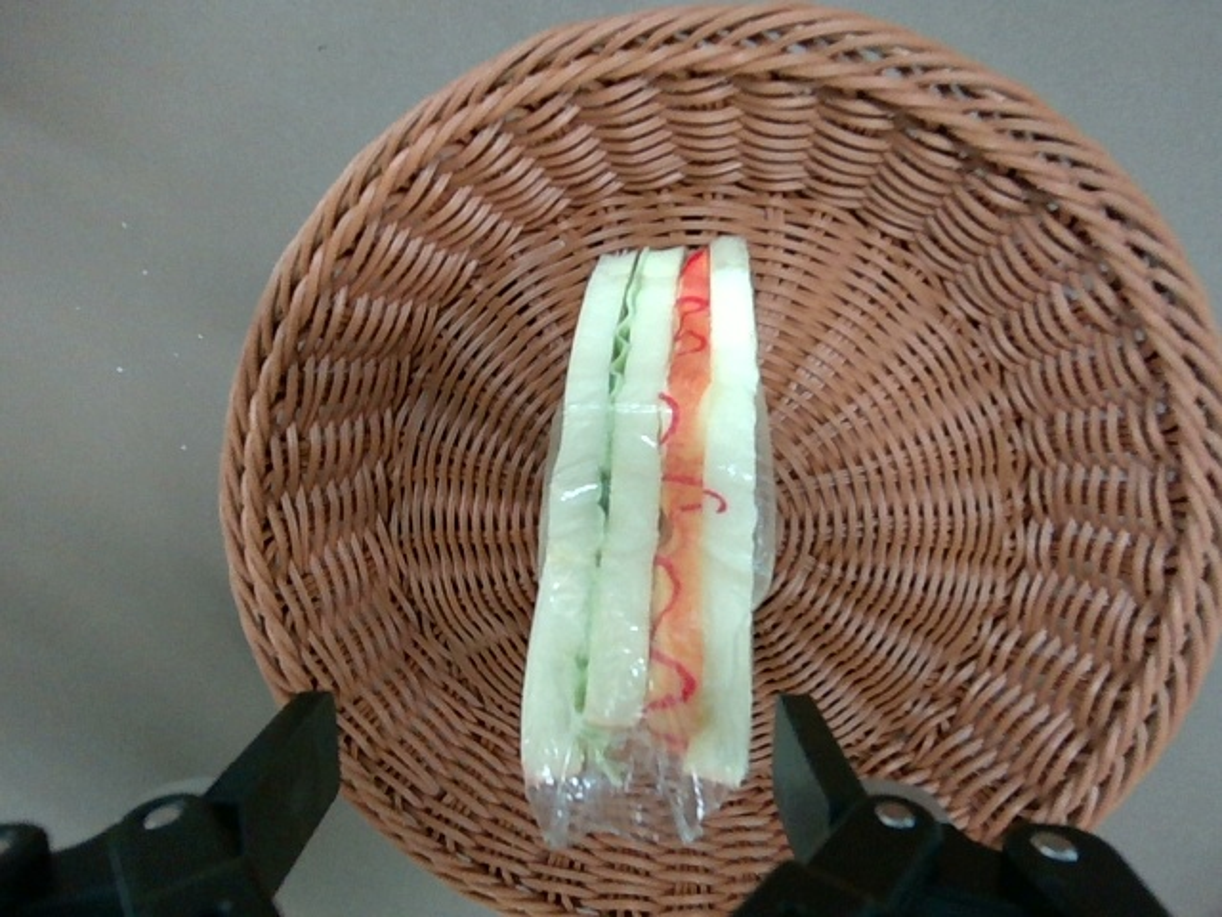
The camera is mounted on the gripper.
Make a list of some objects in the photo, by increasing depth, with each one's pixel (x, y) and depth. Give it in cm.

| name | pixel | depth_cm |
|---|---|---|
| wrapped sandwich | [655, 545] | 16.3 |
| brown wicker basket | [991, 367] | 23.9 |

